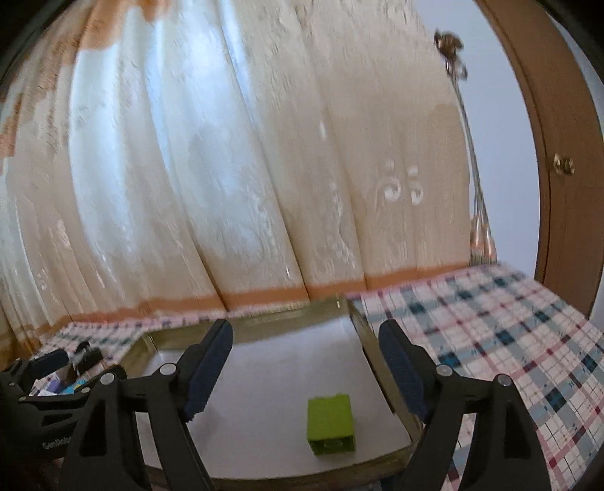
Please give distance of pixel column 501, row 251 from the green block at column 331, row 426.
(a) 50cm (b) 25cm
Answer: (a)
How much greater is the camera distance to pixel column 460, row 213 than to pixel column 365, row 424?
(a) 30cm (b) 16cm
Answer: (b)
Estimate the camera's range to the green block at column 331, row 426.
(a) 114cm (b) 13cm (c) 55cm (d) 26cm
Answer: (b)
